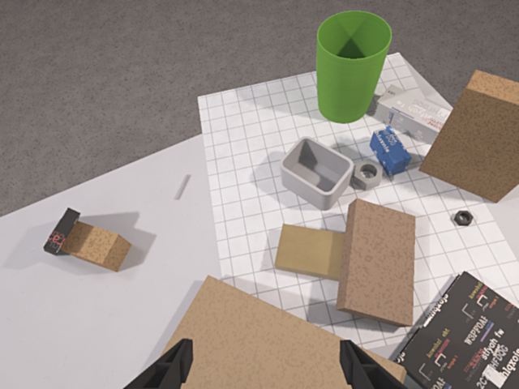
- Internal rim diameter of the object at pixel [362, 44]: 9.6 cm
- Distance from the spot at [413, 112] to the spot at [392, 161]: 10.2 cm
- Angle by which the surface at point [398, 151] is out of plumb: 90 deg
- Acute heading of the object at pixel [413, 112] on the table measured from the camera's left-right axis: 41 deg
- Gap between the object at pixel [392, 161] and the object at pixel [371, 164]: 0.8 cm
